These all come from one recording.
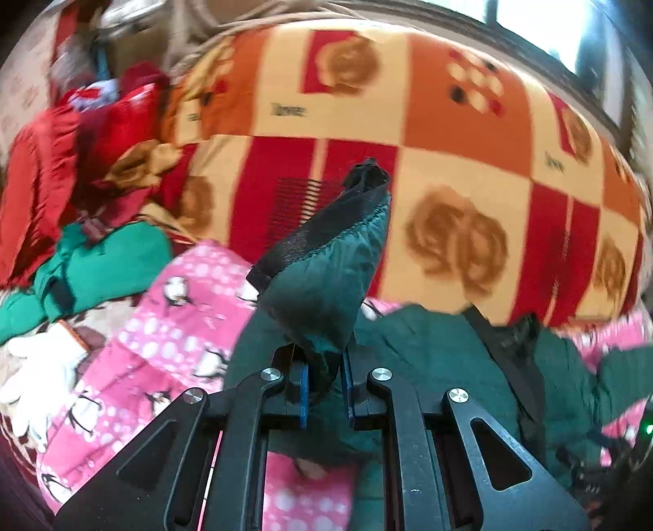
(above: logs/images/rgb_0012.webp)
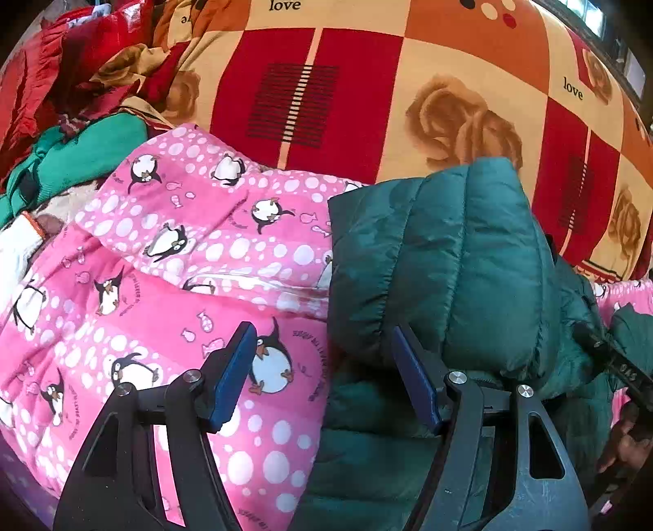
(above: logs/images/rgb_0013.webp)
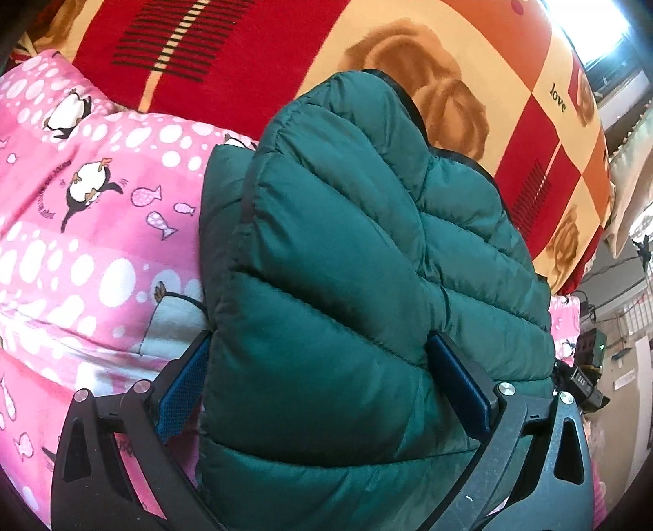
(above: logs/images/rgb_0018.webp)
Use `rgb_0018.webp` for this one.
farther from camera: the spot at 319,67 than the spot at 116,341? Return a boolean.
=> True
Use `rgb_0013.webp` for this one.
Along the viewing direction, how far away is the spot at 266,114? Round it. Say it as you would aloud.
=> Twelve inches.
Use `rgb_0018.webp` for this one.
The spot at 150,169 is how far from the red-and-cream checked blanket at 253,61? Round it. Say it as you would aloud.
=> Five inches.
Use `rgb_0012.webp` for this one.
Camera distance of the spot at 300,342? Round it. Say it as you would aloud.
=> Three inches.
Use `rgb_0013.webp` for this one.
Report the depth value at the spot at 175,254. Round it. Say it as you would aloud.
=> Nine inches.
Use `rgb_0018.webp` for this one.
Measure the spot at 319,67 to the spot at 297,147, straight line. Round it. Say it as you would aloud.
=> Seven inches.
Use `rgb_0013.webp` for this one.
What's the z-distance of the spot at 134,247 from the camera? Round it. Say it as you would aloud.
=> Eight inches.
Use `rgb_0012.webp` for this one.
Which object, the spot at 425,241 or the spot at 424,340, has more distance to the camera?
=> The spot at 425,241.
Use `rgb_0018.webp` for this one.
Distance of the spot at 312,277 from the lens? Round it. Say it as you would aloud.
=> Three inches.
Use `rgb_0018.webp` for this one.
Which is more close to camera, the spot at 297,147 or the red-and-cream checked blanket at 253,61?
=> The spot at 297,147.
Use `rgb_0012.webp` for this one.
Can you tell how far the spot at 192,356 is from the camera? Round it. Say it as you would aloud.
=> Eleven inches.
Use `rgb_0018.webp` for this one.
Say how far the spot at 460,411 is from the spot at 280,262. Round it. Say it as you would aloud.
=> Three inches.
